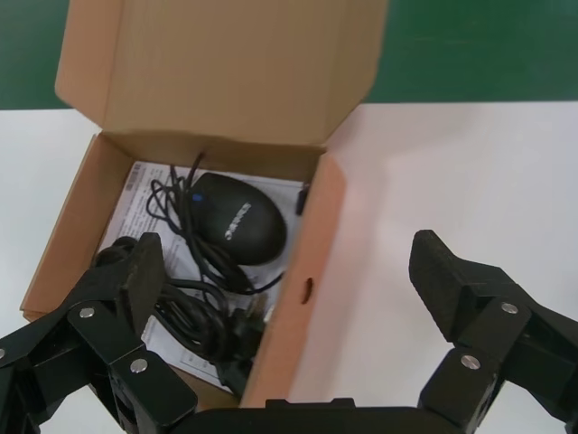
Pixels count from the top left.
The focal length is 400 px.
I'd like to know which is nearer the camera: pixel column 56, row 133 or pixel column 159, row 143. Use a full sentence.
Between pixel column 159, row 143 and pixel column 56, row 133, the nearer to the camera turns out to be pixel column 159, row 143.

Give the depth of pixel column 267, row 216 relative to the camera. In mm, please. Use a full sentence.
In this image, the depth of pixel column 267, row 216 is roughly 287 millimetres.

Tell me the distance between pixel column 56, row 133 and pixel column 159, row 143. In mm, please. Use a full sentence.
Pixel column 56, row 133 and pixel column 159, row 143 are 220 millimetres apart.

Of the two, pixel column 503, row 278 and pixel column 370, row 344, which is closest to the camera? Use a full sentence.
For pixel column 503, row 278 versus pixel column 370, row 344, closer to the camera is pixel column 503, row 278.

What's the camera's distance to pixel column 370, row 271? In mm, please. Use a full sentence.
The distance from the camera to pixel column 370, row 271 is 280 millimetres.

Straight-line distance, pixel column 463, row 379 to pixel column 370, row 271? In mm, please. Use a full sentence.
The Euclidean distance from pixel column 463, row 379 to pixel column 370, row 271 measures 204 millimetres.

